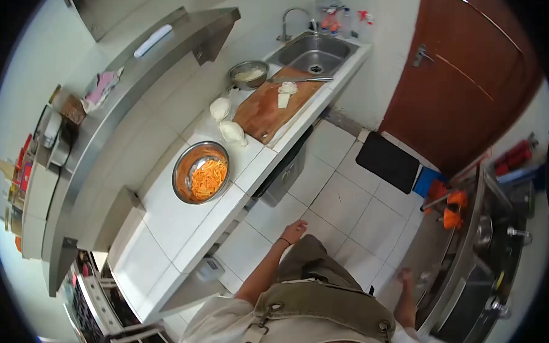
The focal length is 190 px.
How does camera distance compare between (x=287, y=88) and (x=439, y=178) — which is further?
(x=439, y=178)

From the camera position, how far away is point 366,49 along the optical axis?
82.2cm

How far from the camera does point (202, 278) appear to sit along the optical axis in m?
1.054

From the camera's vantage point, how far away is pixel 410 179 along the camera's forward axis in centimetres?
139.9

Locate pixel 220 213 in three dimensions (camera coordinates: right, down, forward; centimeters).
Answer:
(-18.6, 14.5, 61.7)

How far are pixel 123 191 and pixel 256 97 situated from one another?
2.315ft

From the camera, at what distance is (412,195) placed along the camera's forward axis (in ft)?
4.343

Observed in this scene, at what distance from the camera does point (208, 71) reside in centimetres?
69.4

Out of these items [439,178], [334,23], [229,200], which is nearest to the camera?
[229,200]

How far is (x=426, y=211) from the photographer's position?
1.225m

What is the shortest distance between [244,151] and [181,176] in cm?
25.5

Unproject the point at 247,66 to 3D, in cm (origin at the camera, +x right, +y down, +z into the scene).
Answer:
(-13.1, -51.5, 80.6)

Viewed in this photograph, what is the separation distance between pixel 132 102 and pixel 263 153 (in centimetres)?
47.0

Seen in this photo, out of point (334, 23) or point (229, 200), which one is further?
point (334, 23)

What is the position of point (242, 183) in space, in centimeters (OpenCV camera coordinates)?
(-11.3, 4.3, 64.4)

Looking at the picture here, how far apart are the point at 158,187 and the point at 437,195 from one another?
1.968 meters

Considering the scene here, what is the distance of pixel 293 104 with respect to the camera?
2.366 feet

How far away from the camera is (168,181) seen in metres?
0.597

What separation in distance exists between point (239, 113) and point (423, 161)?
1.750 metres

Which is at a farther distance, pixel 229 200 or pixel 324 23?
pixel 324 23

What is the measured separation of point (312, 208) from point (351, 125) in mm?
899

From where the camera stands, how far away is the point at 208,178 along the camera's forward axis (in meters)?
0.658

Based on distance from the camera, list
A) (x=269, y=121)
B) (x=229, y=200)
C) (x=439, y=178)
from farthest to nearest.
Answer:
(x=439, y=178)
(x=269, y=121)
(x=229, y=200)
